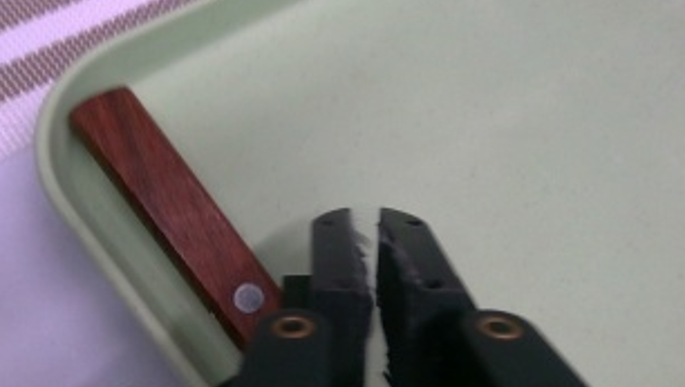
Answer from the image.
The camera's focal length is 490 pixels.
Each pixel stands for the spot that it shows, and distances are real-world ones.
What's the straight distance from the spot at 601,43 over to the spot at 592,41? Answer in a sentence.
A string stretched from the spot at 601,43 to the spot at 592,41 would measure 0.4 cm.
Point to a reddish wooden handle.
171,213
Need the farther of the spot at 661,144 and the spot at 616,336 from the camera. Answer in a sentence.
Of the two, the spot at 661,144 and the spot at 616,336, the farther is the spot at 661,144.
